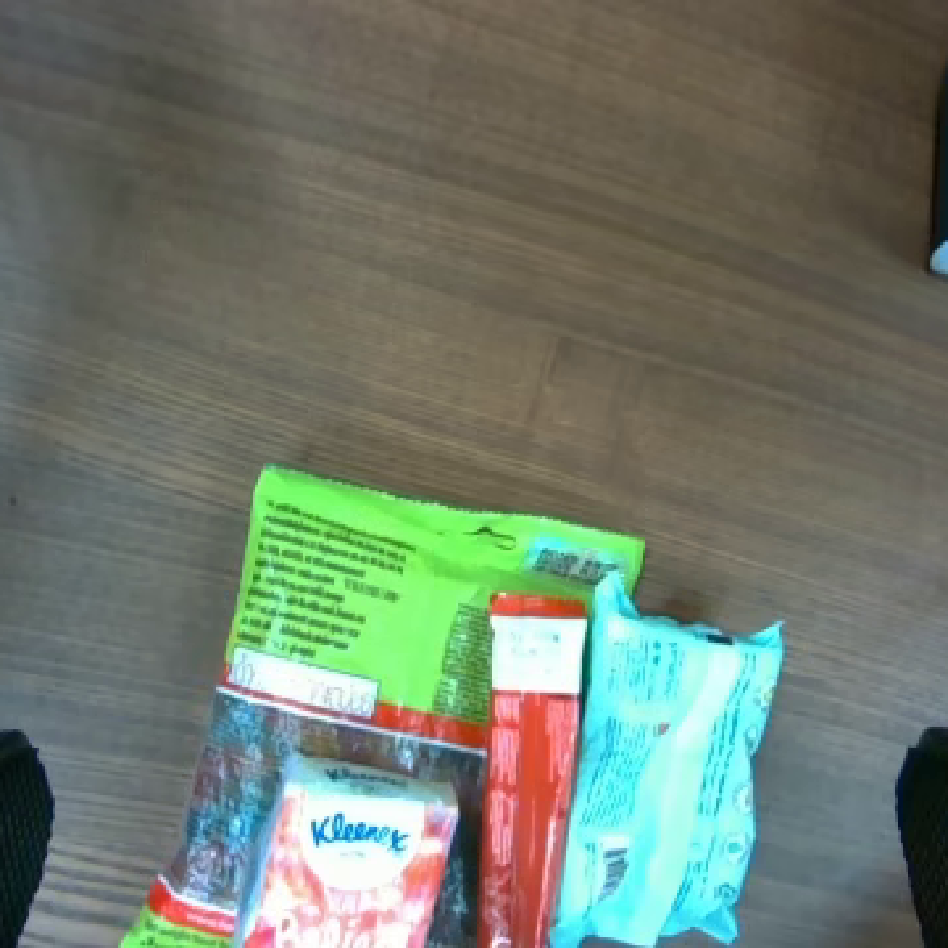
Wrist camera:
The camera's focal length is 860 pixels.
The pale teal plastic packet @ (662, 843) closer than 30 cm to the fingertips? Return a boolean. true
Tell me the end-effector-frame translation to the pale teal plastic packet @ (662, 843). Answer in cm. 6.4 to the right; 17.0 down; 13.6 forward
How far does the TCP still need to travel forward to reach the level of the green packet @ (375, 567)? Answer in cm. 17.3
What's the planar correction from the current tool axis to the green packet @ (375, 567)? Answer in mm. 34 to the left; 81 down
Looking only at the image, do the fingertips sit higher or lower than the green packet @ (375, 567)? lower
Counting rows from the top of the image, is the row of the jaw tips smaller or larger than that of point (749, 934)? smaller
